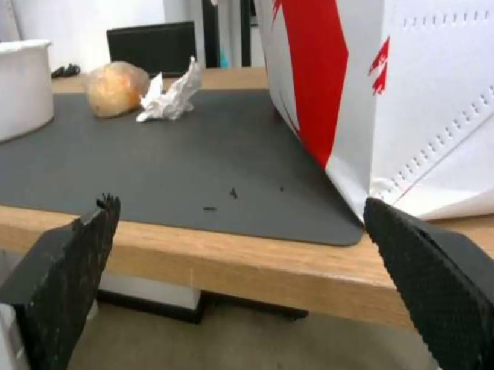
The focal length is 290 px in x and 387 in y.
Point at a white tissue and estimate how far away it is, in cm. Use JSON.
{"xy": [170, 103], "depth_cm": 40.9}
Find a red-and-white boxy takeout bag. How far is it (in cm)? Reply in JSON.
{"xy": [387, 79], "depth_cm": 16.4}
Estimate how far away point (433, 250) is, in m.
0.084
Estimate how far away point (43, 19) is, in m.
0.922
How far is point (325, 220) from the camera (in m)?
0.208
